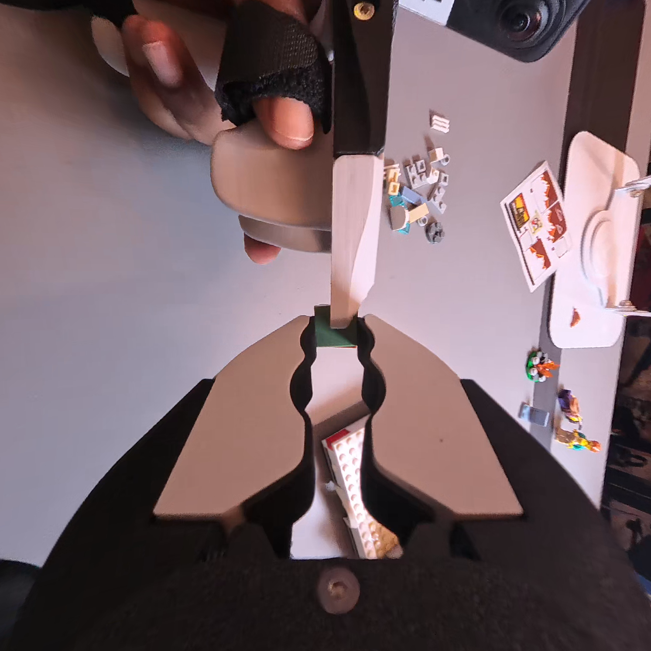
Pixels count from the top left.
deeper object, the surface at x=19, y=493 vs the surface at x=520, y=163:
surface at x=520, y=163
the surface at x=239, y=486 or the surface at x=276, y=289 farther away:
surface at x=276, y=289
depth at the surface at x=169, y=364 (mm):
193
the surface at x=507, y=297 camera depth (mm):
330
